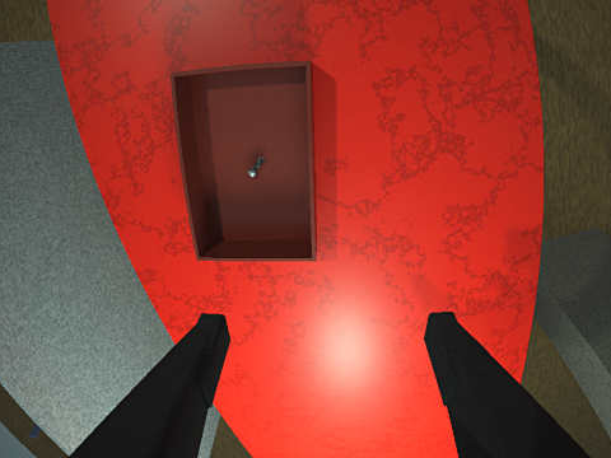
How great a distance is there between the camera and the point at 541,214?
38.3 centimetres

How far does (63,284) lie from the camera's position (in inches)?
24.33

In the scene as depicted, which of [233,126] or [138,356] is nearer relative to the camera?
[233,126]

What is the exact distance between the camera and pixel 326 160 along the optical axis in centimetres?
37.7

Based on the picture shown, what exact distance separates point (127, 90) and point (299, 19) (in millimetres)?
207

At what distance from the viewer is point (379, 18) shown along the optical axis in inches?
12.14

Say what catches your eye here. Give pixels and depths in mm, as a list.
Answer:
- bolt [256, 167]: 374 mm
- tray [232, 146]: 373 mm

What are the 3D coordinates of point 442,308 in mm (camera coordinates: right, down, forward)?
(185, 109, 451)

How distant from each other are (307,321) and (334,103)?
0.927ft

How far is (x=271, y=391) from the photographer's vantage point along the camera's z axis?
1.776 feet

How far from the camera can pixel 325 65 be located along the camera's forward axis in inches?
13.14

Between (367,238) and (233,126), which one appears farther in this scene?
(367,238)

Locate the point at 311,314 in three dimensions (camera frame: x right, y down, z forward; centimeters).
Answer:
(0.7, 11.5, 46.6)

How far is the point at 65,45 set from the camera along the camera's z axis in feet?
1.075

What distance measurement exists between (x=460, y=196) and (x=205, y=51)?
325 millimetres

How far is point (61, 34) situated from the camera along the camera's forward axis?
0.322 metres

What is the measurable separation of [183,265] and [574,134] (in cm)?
154.2

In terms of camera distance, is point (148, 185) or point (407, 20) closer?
point (407, 20)
